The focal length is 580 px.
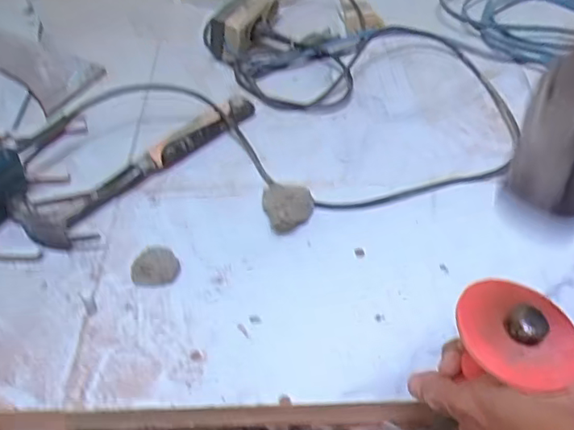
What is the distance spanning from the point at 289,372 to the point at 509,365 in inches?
8.60

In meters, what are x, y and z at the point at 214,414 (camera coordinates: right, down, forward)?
(-0.061, 0.167, 0.486)

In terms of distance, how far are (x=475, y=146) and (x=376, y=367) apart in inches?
12.76

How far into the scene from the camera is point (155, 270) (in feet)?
1.801

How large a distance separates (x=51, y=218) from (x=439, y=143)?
443 millimetres

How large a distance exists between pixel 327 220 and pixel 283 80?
0.246 metres

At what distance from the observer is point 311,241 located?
0.588m

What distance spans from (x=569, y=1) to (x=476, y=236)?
0.509 m

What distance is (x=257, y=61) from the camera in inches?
30.40

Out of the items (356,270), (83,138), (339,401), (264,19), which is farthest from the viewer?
(264,19)

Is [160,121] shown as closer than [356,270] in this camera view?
No

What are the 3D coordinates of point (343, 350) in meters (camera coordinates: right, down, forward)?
(0.050, 0.120, 0.507)

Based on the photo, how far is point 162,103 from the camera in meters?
0.686

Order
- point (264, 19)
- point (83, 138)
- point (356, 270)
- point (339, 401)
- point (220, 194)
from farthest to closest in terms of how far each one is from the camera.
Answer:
point (264, 19) > point (83, 138) > point (220, 194) > point (356, 270) > point (339, 401)

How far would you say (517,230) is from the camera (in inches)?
22.98

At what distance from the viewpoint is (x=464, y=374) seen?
369mm

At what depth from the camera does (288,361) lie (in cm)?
50.2

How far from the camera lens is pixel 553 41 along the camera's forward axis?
2.682 feet

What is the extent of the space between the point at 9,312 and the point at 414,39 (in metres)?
0.614

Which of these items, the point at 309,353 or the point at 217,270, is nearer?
the point at 309,353

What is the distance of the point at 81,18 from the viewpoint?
0.797 m

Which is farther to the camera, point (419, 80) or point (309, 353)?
point (419, 80)

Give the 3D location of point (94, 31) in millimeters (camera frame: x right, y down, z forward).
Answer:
(-266, -255, 815)
